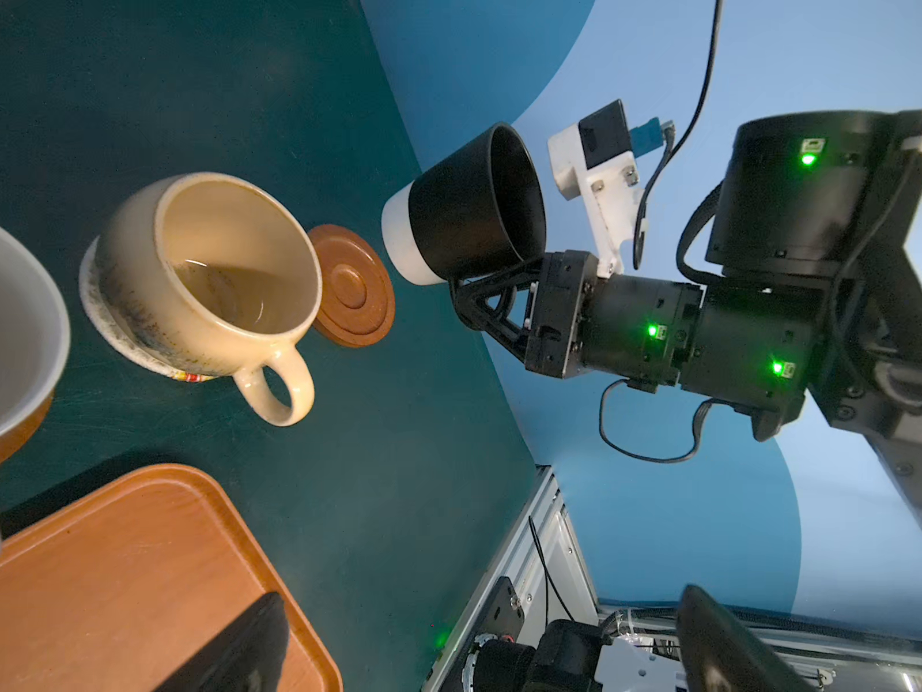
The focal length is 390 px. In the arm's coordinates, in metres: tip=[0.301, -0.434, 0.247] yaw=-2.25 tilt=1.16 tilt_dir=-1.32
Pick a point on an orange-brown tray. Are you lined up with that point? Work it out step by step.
Orange-brown tray: at (114, 587)
Going straight down, the gripper lands at: (149, 570)
Offset right in the picture: about -0.014 m
Offset up in the picture: about -0.007 m
Picture right, in the arm's axes = (cos(yaw), sin(yaw)) = (cos(-2.25), sin(-2.25)) = (-0.628, -0.778)
Picture up, in the arm's axes = (-sin(yaw), cos(yaw)) = (0.778, -0.628)
Move = offset right * picture right + offset up * picture up = -0.014 * (-0.628, -0.778) + (-0.007) * (0.778, -0.628) = (0.003, 0.015) m
Goal = tip + move = (0.301, -0.434) + (0.003, 0.015) = (0.304, -0.419) m
Length of the move = sqrt(0.003^2 + 0.015^2) = 0.015 m
Lined up (within 0.02 m)? 0.015 < 0.02, so yes
